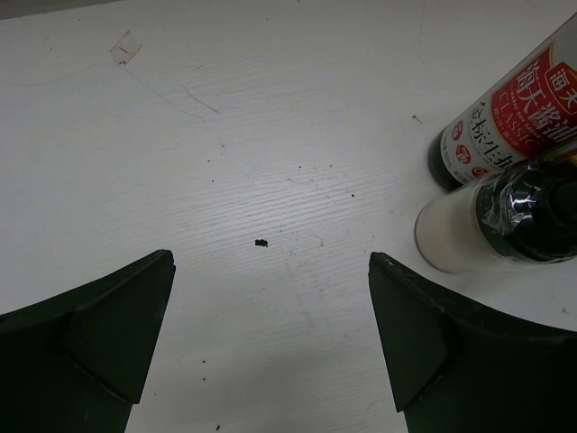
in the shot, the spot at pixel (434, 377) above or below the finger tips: below
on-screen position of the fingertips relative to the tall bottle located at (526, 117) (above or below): below
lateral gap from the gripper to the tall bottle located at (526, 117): right 5.4 inches
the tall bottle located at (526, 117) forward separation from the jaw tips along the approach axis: 3.3 inches
